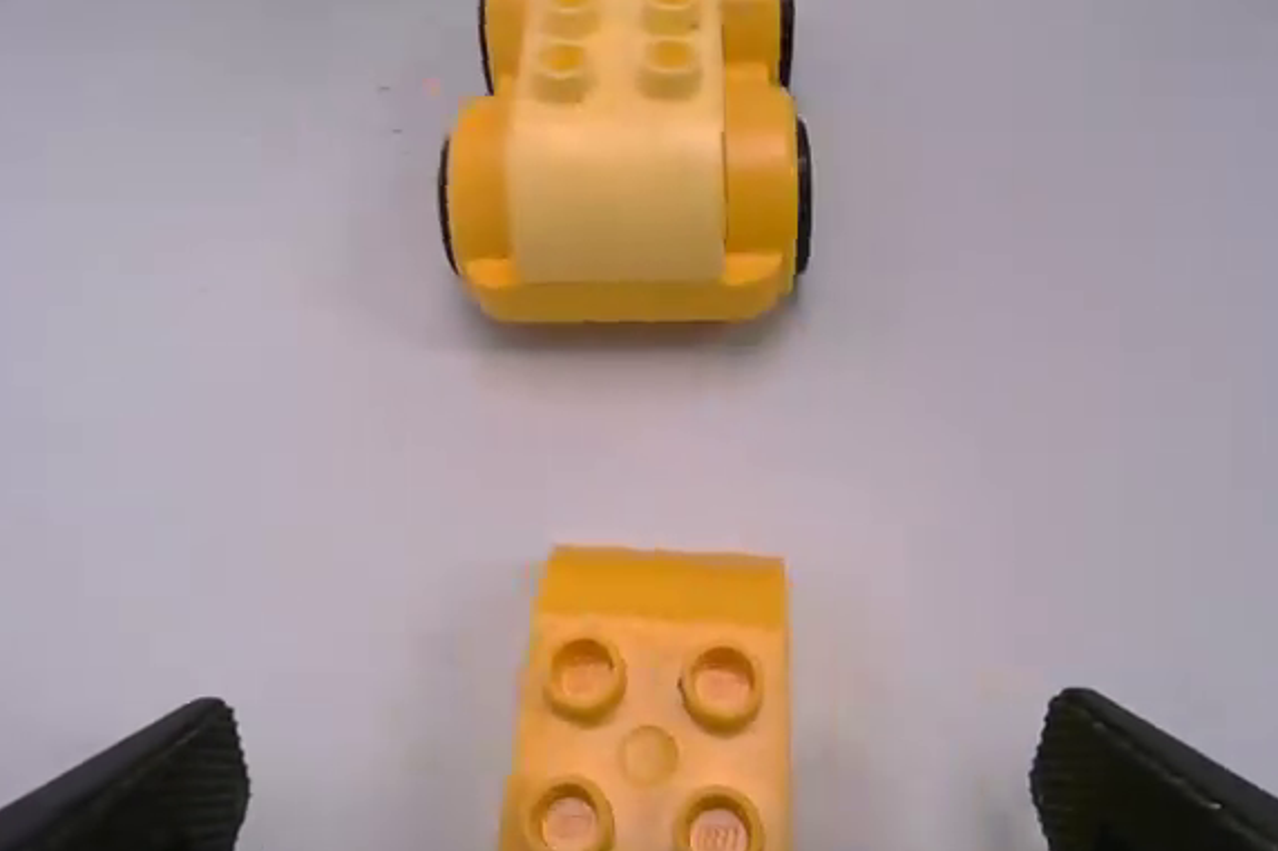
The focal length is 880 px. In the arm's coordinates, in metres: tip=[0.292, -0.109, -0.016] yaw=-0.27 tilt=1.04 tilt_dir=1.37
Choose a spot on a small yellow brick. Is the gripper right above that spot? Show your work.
Small yellow brick: at (646, 756)
Spot straight below the gripper: (646, 750)
Offset right in the image: about 0.000 m
Offset up in the image: about -0.001 m
Image right, in the arm's axes = (cos(yaw), sin(yaw)) = (cos(-0.27), sin(-0.27)) = (0.964, -0.267)
Image up, in the arm's axes = (-sin(yaw), cos(yaw)) = (0.267, 0.964)
Move = offset right * image right + offset up * image up = 0.000 * (0.964, -0.267) + (-0.001) * (0.267, 0.964) = (0.000, -0.001) m
New position = tip + move = (0.292, -0.109) + (0.000, -0.001) = (0.292, -0.110) m
Length of the move = sqrt(0.000^2 + (-0.001)^2) = 0.001 m
Lined up (within 0.02 m)? 0.001 < 0.02, so yes
